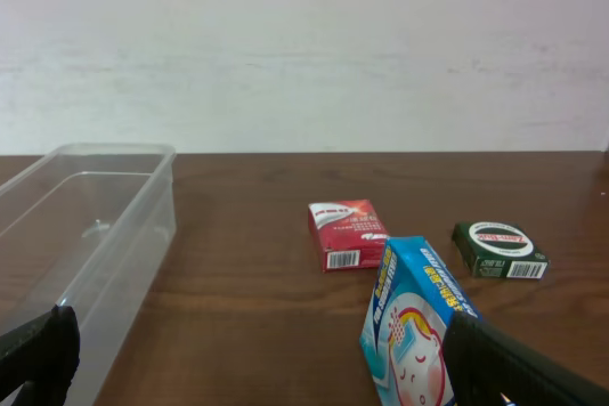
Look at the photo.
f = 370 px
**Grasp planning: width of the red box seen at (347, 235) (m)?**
0.071

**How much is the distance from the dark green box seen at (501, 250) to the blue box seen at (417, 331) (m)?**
0.201

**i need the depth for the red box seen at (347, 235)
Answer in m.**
0.355

